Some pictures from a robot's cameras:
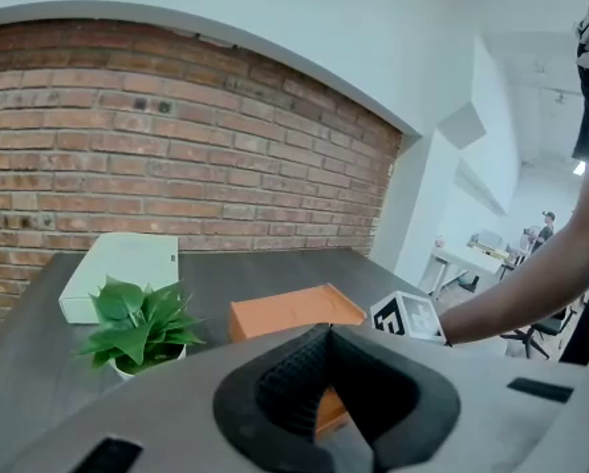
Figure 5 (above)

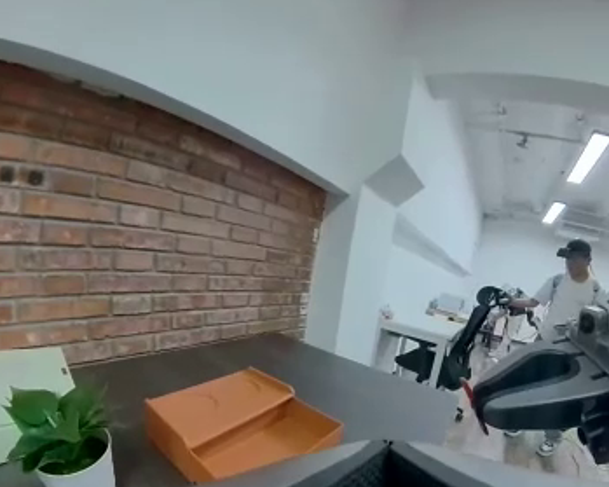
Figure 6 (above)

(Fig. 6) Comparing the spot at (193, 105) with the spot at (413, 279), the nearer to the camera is the spot at (193, 105).
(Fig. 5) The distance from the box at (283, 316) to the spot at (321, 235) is 621 millimeters.
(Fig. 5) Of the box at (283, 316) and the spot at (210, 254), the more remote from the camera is the spot at (210, 254).
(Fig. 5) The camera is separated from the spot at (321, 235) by 963 millimeters.
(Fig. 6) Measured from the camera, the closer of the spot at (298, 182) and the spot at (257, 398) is the spot at (257, 398).
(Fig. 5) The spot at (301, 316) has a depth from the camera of 394 millimeters.
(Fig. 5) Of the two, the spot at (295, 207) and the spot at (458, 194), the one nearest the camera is the spot at (295, 207).
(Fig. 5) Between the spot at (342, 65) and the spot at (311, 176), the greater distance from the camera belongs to the spot at (311, 176).
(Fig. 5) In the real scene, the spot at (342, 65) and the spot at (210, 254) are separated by 819 millimeters, point to point.
